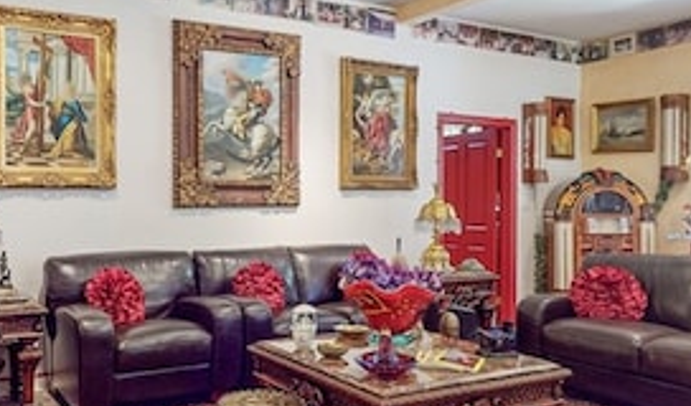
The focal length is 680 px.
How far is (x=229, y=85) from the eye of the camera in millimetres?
5185

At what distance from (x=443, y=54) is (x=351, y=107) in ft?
4.13

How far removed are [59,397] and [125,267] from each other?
910 mm

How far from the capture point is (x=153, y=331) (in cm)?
377

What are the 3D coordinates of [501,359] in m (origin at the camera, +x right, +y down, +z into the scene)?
(0.66, 0.71, 3.21)

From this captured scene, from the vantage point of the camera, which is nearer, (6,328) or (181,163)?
(6,328)

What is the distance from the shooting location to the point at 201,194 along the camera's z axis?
5036mm

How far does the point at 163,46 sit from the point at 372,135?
203 cm

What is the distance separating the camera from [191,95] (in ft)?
16.3

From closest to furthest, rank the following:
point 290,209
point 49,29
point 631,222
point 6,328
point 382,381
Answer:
1. point 382,381
2. point 6,328
3. point 49,29
4. point 290,209
5. point 631,222

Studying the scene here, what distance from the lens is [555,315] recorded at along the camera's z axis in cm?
463

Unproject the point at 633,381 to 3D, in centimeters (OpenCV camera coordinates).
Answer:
(153, 99, 406)

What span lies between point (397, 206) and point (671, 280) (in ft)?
7.65

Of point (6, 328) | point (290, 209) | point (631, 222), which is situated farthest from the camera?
point (631, 222)

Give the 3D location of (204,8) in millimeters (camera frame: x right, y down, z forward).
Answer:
(-1100, -1467, 5105)

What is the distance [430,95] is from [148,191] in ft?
9.61

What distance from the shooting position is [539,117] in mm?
7288

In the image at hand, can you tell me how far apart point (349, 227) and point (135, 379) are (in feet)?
8.98

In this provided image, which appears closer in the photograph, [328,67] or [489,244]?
[328,67]

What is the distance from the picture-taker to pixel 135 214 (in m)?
4.76

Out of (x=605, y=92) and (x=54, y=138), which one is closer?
(x=54, y=138)

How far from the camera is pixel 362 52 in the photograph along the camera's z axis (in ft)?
19.9

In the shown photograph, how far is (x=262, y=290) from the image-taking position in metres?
4.66
